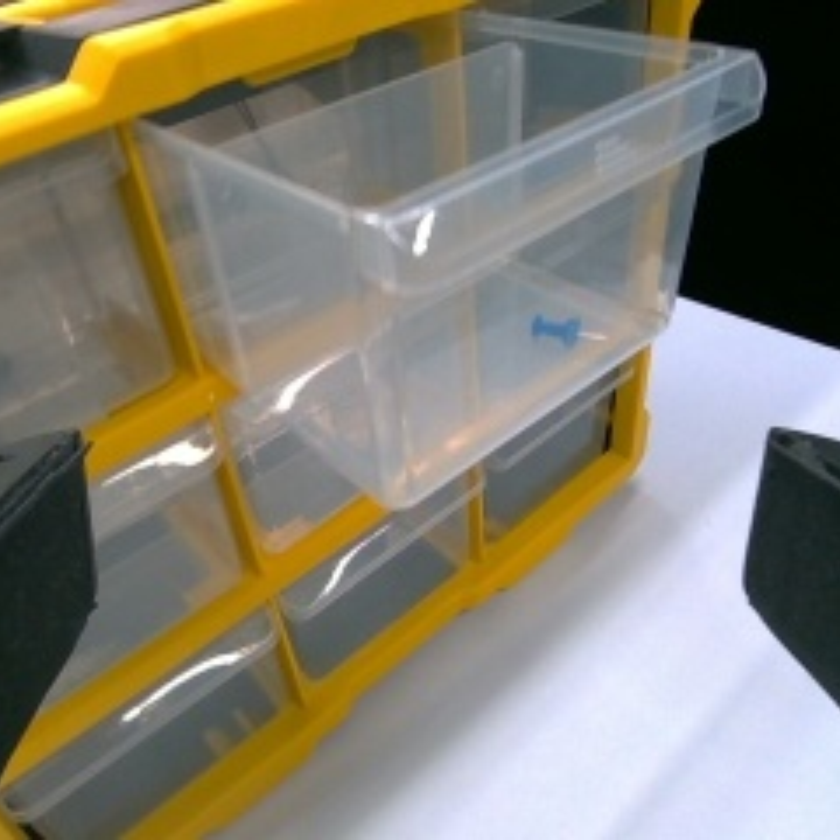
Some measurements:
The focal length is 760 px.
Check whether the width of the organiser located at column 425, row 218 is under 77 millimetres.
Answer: no
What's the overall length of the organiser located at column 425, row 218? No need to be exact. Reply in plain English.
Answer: Around 147 millimetres, longest side.
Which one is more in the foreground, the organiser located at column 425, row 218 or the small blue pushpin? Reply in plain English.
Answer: The organiser is the nearer one.
